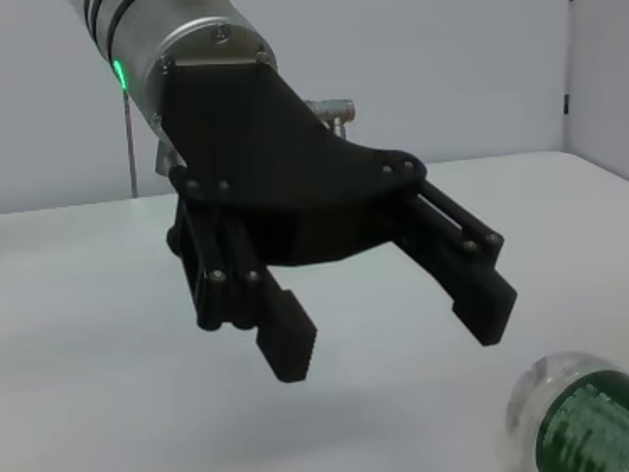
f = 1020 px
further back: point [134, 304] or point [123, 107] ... point [123, 107]
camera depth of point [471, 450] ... 51.2 cm
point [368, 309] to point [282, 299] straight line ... 33.8 cm
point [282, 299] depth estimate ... 33.2 cm
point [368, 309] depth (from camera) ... 66.5 cm
